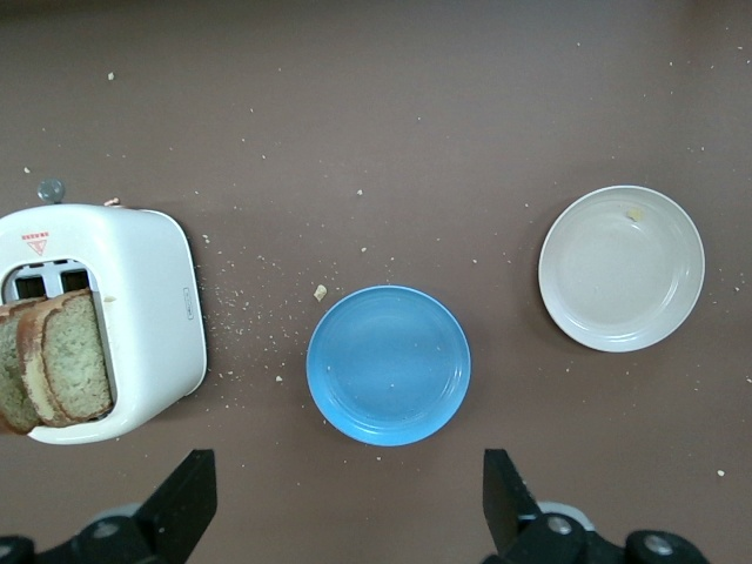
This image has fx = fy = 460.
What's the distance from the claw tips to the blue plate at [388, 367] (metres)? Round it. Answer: Approx. 0.40 m.
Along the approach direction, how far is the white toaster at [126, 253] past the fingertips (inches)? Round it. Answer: Approx. 10 in.
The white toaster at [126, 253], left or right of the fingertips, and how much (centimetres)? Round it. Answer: Left 23 cm.
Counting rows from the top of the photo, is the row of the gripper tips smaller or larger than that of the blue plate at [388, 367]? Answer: Larger.
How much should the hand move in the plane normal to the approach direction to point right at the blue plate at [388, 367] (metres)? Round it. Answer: Right 0.02 m and down 0.07 m.
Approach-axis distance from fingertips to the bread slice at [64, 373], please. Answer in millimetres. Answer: Approx. 198 mm.
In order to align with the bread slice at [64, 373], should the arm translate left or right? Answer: Left.
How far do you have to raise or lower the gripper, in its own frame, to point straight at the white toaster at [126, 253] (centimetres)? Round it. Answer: Up 7 cm.
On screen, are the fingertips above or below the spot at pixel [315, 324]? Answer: Below.
